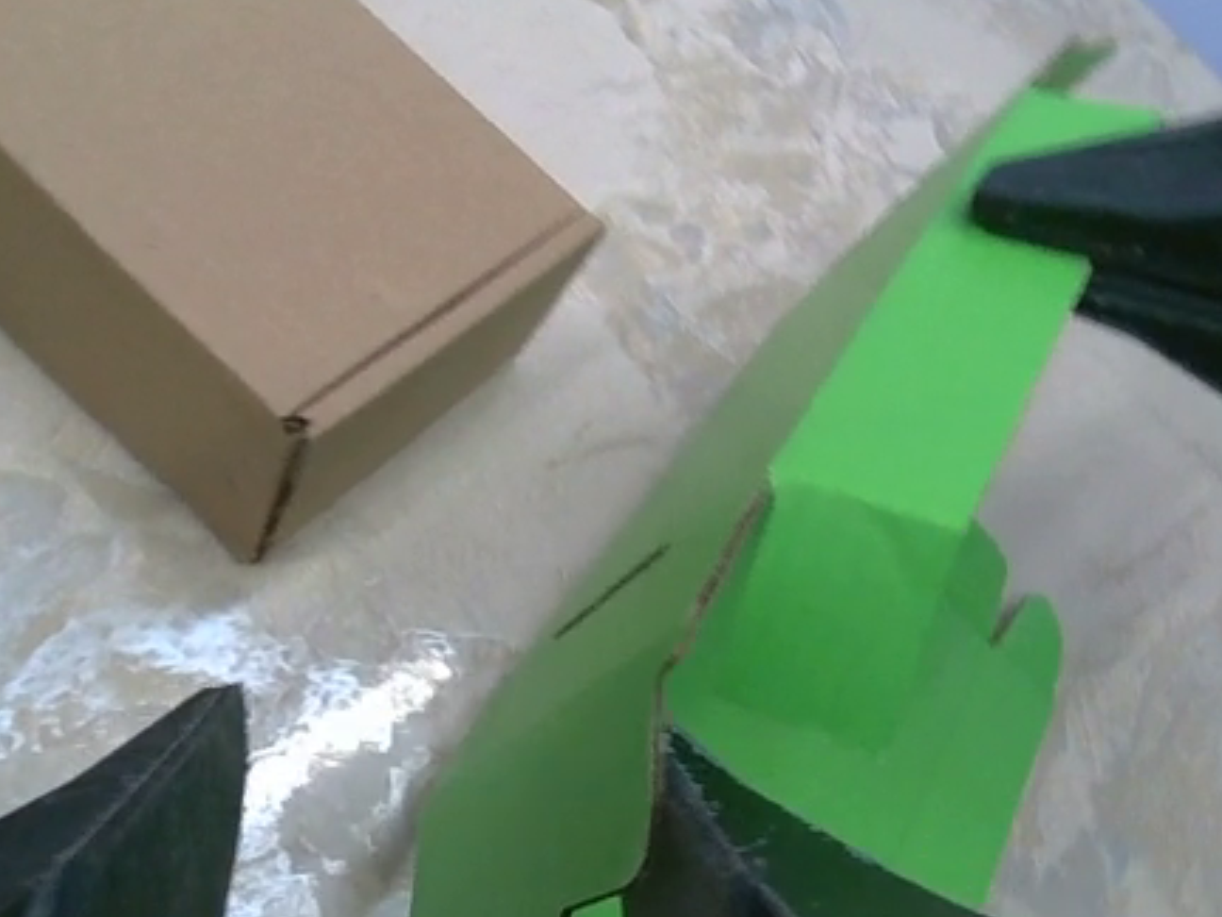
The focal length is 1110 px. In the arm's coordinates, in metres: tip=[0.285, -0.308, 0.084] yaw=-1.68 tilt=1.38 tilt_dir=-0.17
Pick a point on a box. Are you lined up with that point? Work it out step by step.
Box: pixel (233, 216)
Where the gripper would land if lowered vertically: (325, 853)
Gap right in the picture ~ -0.035 m
Gap up in the picture ~ 0.099 m
Picture right, in the arm's axes = (cos(yaw), sin(yaw)) = (cos(-1.68), sin(-1.68)) = (-0.109, -0.994)
Picture up, in the arm's axes = (-sin(yaw), cos(yaw)) = (0.994, -0.109)
Move = gap right * picture right + gap up * picture up = -0.035 * (-0.109, -0.994) + 0.099 * (0.994, -0.109) = (0.102, 0.024) m
Goal = tip + move = (0.285, -0.308) + (0.102, 0.024) = (0.387, -0.284) m
Length of the move = sqrt(0.102**2 + 0.024**2) = 0.105 m
Lined up (within 0.02 m)? 0.105 >= 0.02, so no
